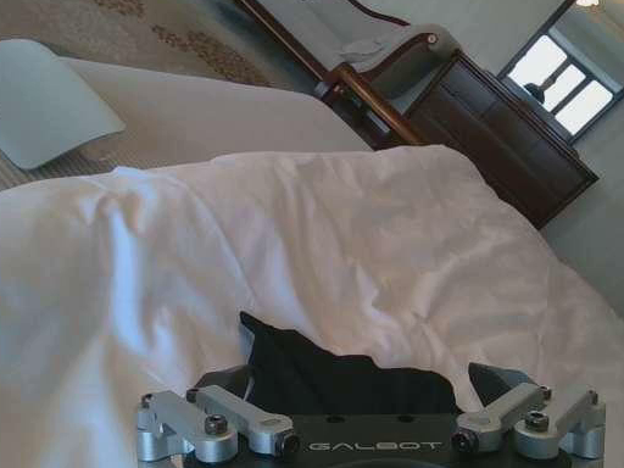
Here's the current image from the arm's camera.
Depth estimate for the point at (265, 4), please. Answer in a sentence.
The distance between the lens and the point at (265, 4) is 3.13 m.
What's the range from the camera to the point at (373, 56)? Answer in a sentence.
The distance between the lens and the point at (373, 56) is 2.96 m.
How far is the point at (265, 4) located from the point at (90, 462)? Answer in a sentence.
A straight line from the point at (265, 4) to the point at (90, 462) would be 3.28 m long.
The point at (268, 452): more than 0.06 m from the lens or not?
Yep
